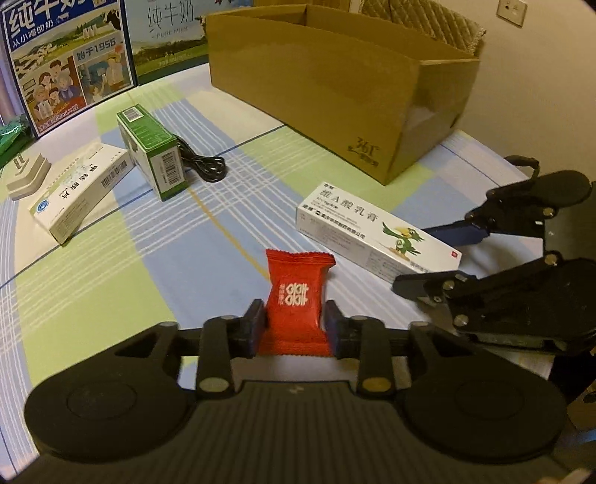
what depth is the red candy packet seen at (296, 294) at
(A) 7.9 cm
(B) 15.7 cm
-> (B)
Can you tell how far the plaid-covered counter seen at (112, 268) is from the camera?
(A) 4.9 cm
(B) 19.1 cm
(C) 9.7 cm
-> (B)
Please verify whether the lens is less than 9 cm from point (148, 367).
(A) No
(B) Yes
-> (B)
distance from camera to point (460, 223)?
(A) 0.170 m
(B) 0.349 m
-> (A)
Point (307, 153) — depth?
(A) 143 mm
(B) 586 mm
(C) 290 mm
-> (C)
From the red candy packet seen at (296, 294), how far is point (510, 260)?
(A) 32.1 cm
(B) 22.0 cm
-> (B)
